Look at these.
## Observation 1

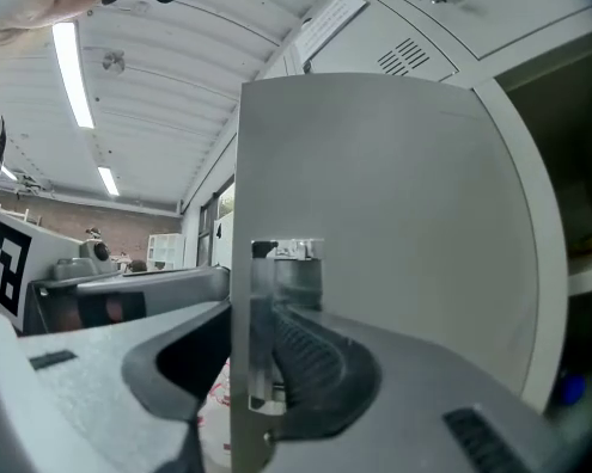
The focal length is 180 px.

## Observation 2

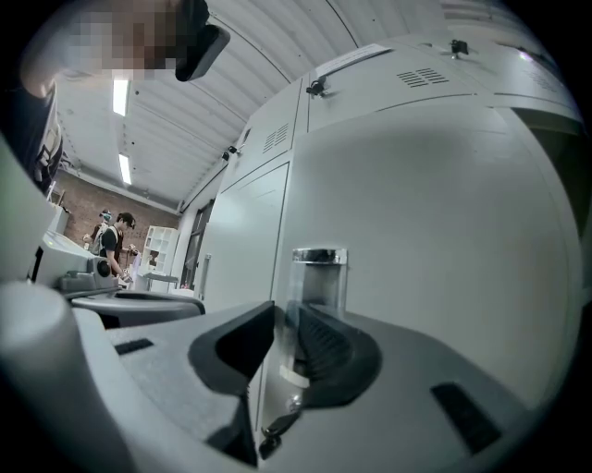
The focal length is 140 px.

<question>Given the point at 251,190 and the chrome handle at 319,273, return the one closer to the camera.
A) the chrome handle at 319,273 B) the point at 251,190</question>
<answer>A</answer>
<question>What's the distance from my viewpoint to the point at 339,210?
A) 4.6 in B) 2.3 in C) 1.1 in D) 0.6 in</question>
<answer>A</answer>
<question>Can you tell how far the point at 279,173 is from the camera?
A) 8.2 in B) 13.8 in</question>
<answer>A</answer>
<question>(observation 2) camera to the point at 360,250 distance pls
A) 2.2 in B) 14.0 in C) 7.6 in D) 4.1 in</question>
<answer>D</answer>
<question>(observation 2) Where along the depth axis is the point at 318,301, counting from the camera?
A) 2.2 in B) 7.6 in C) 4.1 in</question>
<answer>C</answer>
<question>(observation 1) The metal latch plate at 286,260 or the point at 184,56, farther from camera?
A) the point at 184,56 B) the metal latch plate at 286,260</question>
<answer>A</answer>
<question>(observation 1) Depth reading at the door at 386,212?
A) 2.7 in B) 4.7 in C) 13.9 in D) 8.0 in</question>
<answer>B</answer>
